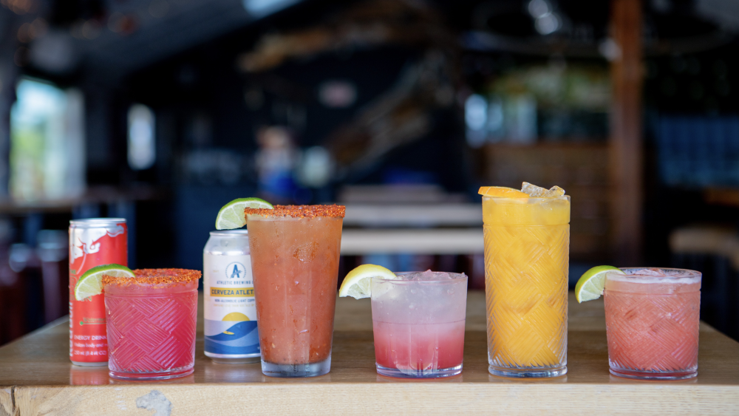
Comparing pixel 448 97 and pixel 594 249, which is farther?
pixel 448 97

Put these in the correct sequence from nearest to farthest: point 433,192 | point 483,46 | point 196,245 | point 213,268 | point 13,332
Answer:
1. point 213,268
2. point 13,332
3. point 433,192
4. point 196,245
5. point 483,46

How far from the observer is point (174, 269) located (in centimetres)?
82

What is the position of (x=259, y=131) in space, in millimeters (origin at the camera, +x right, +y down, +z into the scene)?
(-1868, -1287, 10891)

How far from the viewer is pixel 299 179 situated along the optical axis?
1047 cm

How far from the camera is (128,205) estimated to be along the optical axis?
8.16 metres

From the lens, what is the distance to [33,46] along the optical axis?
7.04 m

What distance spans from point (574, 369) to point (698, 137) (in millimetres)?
8702

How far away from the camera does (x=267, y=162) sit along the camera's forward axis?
9.52 metres

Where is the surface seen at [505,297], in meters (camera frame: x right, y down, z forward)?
(0.15, 0.10, 0.73)

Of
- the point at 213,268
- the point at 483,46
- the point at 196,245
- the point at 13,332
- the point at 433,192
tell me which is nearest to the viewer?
the point at 213,268

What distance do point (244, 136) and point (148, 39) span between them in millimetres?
2323

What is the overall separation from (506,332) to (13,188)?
822cm

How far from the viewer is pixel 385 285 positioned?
2.38 ft

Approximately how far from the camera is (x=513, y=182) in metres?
7.93

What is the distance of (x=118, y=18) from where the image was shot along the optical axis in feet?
24.9

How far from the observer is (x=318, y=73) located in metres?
10.7

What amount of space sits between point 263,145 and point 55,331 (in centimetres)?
985

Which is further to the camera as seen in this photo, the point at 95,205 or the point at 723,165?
the point at 723,165

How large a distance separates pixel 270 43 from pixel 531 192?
10363 millimetres

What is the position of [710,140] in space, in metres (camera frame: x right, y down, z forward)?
(4.43, -0.88, 8.36)

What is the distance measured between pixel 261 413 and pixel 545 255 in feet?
1.16

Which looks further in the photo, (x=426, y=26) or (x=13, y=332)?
(x=426, y=26)
